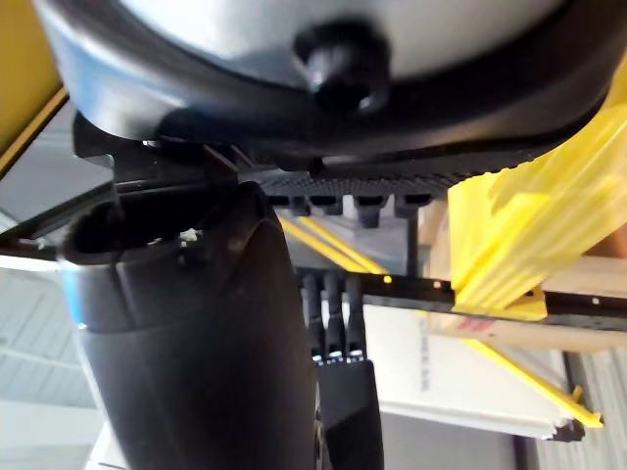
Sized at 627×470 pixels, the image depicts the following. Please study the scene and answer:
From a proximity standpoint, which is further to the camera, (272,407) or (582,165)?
(582,165)

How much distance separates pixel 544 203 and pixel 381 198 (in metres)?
0.107

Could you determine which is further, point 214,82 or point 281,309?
point 281,309

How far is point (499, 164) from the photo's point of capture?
0.065 meters

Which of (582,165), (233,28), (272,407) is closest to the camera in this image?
(233,28)

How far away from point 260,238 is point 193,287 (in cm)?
1.9

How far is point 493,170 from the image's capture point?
0.223 feet

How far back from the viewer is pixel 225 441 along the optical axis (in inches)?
2.40

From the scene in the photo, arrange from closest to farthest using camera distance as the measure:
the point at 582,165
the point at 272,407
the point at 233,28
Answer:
1. the point at 233,28
2. the point at 272,407
3. the point at 582,165

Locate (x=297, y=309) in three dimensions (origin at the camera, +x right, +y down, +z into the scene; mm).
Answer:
(-6, 19, 80)

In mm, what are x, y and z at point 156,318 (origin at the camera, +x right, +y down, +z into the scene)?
(-28, 13, 50)

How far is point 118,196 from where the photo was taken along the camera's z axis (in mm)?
62

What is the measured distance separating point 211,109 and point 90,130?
1.24 inches

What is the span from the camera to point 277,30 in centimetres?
4.3

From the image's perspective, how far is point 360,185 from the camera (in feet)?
0.265

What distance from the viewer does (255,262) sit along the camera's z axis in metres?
0.062

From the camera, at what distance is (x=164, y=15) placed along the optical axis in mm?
43

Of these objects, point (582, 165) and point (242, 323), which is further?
point (582, 165)

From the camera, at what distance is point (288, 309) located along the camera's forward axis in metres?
0.073

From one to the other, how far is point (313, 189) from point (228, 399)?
0.055m

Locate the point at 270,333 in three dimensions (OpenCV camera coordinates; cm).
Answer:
(-1.1, 2.1, 6.5)

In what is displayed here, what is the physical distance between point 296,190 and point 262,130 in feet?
0.102
